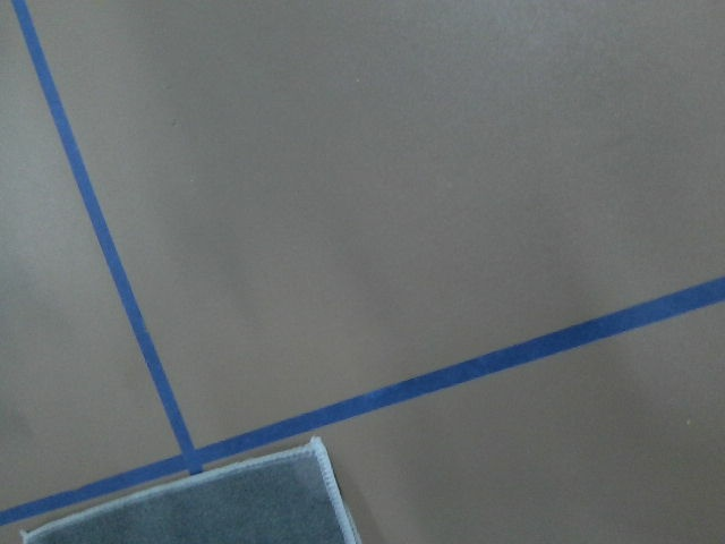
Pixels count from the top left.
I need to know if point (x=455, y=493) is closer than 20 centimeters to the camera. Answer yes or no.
No
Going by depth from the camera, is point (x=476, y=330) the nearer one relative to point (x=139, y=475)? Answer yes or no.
Yes
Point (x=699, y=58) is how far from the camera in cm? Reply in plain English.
The z-distance from the camera to point (x=699, y=58) is 22.2 centimeters.
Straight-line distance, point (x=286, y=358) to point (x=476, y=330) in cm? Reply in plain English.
The vector from point (x=286, y=358) to point (x=476, y=330) has a length of 10.6 centimeters.
